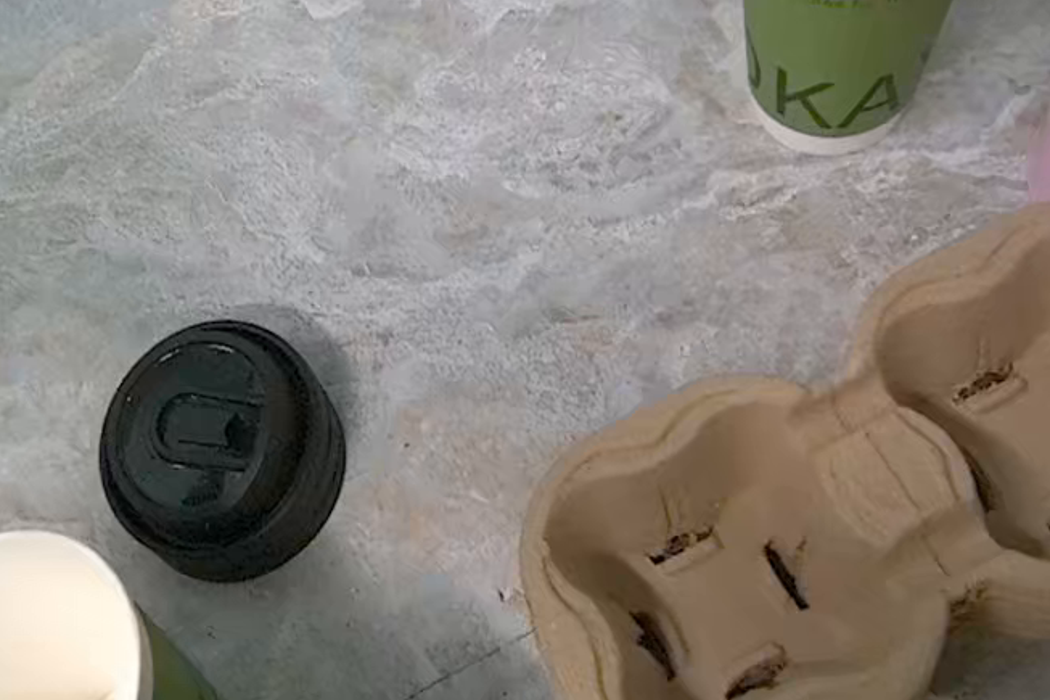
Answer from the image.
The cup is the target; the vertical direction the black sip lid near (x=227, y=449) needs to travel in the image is down.
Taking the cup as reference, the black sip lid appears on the right side in the photo.
